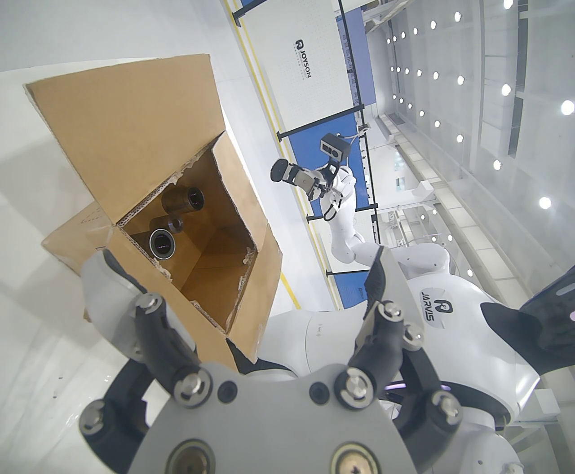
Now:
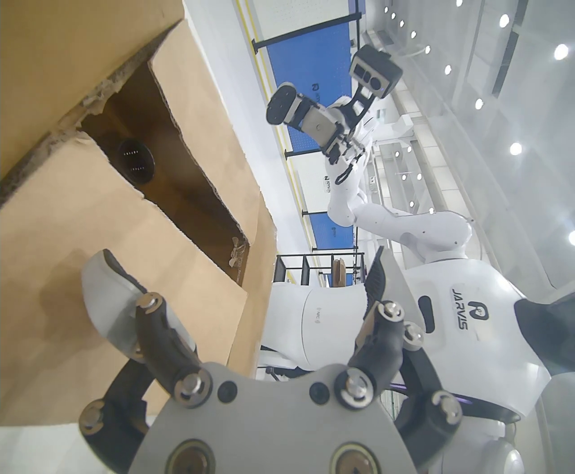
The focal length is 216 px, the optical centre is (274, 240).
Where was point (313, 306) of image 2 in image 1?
[316, 323]
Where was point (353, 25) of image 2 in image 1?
[359, 114]
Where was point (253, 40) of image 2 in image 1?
[278, 132]
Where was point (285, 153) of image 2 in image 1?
[307, 217]
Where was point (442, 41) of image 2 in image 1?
[450, 115]
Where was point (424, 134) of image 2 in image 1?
[447, 197]
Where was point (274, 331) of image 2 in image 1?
[281, 348]
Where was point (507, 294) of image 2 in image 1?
[473, 295]
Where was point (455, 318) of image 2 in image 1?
[424, 313]
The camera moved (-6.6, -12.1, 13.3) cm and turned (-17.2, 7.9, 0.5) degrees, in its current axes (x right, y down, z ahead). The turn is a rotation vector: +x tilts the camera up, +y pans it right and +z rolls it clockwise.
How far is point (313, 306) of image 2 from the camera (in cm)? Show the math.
In image 1: (316, 323)
Lens distortion: small
Without the rotation = (316, 323) rotated by (17.2, -7.9, -0.5) degrees = (284, 253)
Parallax in y = 253 - 306 = -53 px
Pixels from centre = 253 - 240 = 13 px
Depth = (focal length * move down - pixels from centre * move ahead) / parallax = (216 * (-12.1) - 13 * 13.3) / (-53) = (-2613.6 - 172.9) / (-53) = -2786.5 / (-53) = 52.6 cm
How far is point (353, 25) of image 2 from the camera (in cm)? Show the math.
In image 1: (359, 114)
Lens distortion: too large to triangulate
Depth ≈ 194.4 cm
